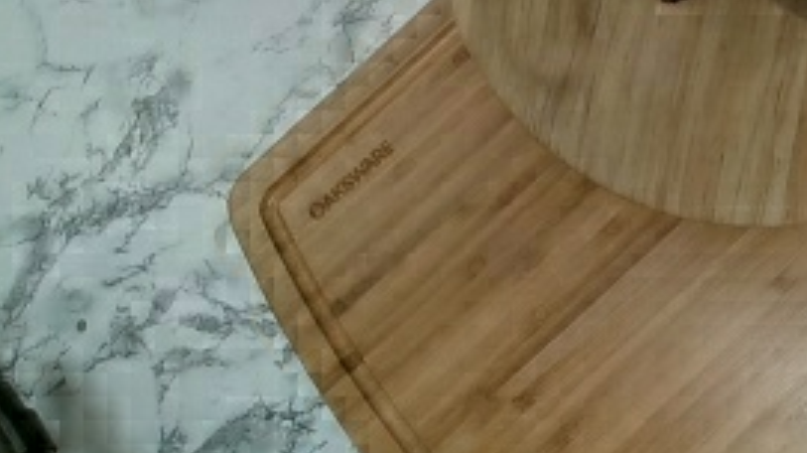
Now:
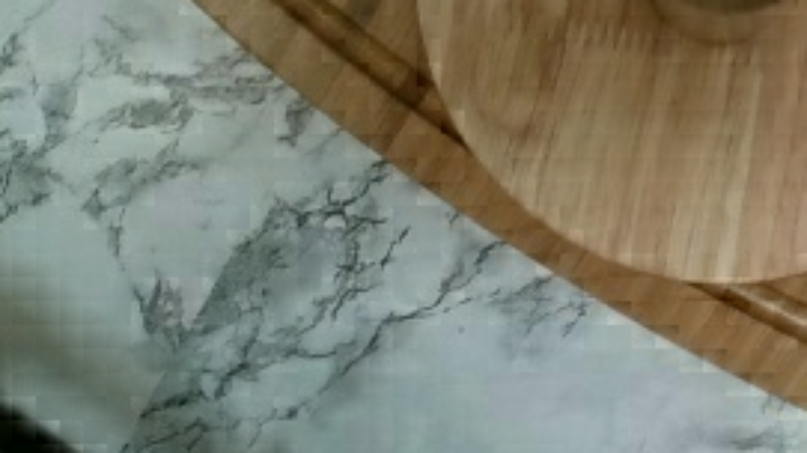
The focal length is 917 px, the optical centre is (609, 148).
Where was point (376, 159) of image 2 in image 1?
[324, 392]
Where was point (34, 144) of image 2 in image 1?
[139, 321]
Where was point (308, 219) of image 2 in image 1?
[273, 416]
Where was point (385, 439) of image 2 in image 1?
out of view
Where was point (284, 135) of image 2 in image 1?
[278, 360]
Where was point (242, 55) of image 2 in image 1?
[272, 306]
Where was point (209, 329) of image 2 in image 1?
out of view
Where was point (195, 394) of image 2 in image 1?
out of view
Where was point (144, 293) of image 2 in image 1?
[166, 431]
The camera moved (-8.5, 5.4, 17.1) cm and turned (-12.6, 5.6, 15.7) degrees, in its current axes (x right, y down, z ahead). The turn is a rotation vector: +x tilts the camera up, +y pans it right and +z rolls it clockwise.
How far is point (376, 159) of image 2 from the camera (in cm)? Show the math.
In image 1: (324, 392)
Lens distortion: small
Without the rotation = (324, 392) rotated by (12.6, -5.6, -15.7) degrees = (287, 270)
Parallax in y = 270 - 159 = 111 px
Pixels from centre = 270 - 148 = 122 px
Depth = (focal length * move down - pixels from centre * move ahead) / parallax = (917 * 5.4 - 122 * 17.1) / 111 = (4951.8 - 2086.2) / 111 = 2865.6 / 111 = 25.8 cm
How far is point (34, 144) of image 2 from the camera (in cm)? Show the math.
In image 1: (139, 321)
Lens distortion: small
Without the rotation = (139, 321) rotated by (12.6, -5.6, -15.7) degrees = (78, 258)
Parallax in y = 258 - 144 = 114 px
Pixels from centre = 258 - 148 = 110 px
Depth = (focal length * move down - pixels from centre * move ahead) / parallax = (917 * 5.4 - 110 * 17.1) / 114 = (4951.8 - 1881) / 114 = 3070.8 / 114 = 26.9 cm
